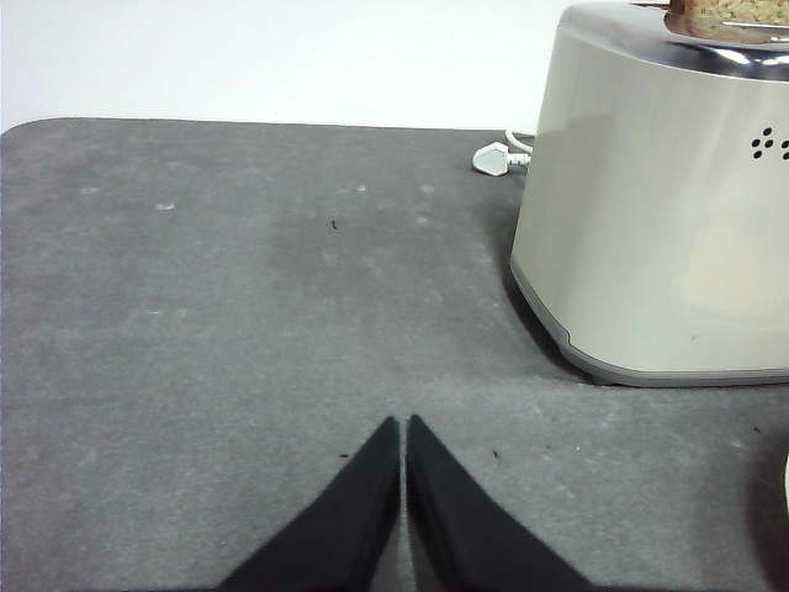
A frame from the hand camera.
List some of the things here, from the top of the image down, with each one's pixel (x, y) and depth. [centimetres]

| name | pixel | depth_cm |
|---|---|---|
| white power plug | [494, 159] | 59.8 |
| cream toaster | [651, 243] | 26.3 |

